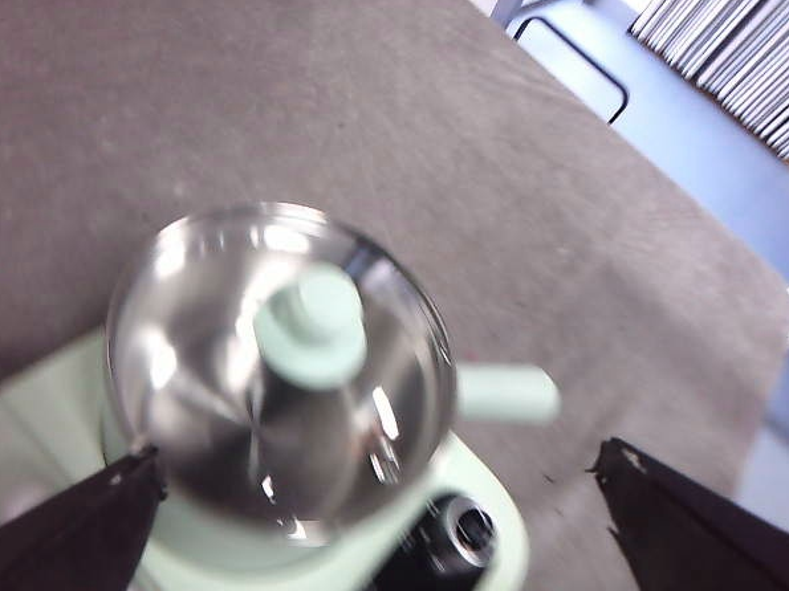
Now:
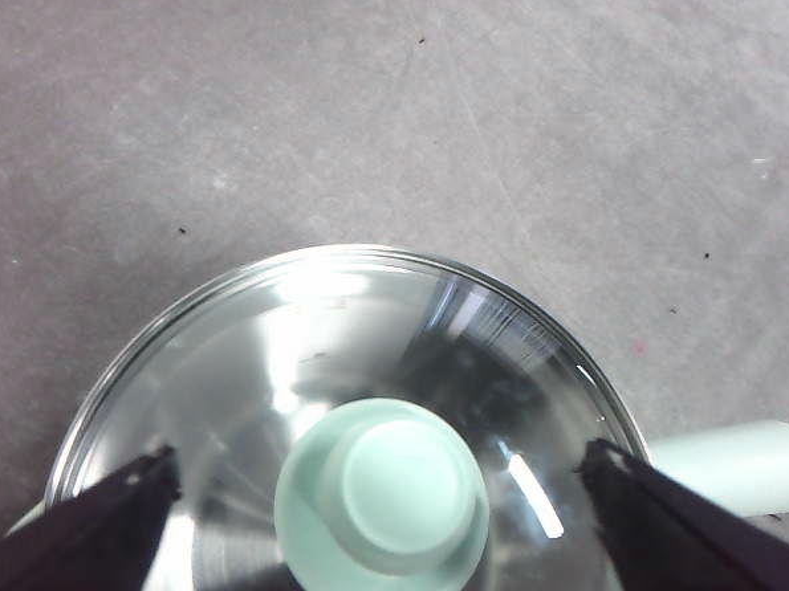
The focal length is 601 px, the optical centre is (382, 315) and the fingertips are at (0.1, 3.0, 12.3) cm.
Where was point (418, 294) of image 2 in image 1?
[339, 255]
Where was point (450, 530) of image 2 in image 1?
[348, 323]
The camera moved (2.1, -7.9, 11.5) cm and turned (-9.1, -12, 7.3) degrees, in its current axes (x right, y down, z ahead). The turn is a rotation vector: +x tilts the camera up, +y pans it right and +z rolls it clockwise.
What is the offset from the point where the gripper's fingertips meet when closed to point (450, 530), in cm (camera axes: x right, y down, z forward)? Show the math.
In image 1: (348, 323)
Lens distortion: small
Without the rotation = (348, 323) rotated by (9.1, 12, -7.3) degrees = (470, 223)
Disparity in y = 223 − 530 = -307 px
Pixels from centre = 223 − 315 = -92 px
Depth = (focal length × move down − pixels from centre × move ahead) ÷ disparity = (601 × (-7.9) − (-92) × 11.5) ÷ (-307) = (-4747.9 − (-1058)) ÷ (-307) = -3689.9 ÷ (-307) = 12.0 cm
Right of the camera = (x − centre x) × depth ÷ focal length = (450 − 382) × 12.0 ÷ 601 = 1.4 cm
Down from the camera = (y − centre y) × depth ÷ focal length = (530 − 315) × 12.0 ÷ 601 = 4.3 cm
Offset = (right, down, depth) − fingertips = (1.4, 4.3, 12.0) − (0.1, 3.0, 12.3) = (1.3, 1.3, -0.3) cm
Between the fingers? maybe
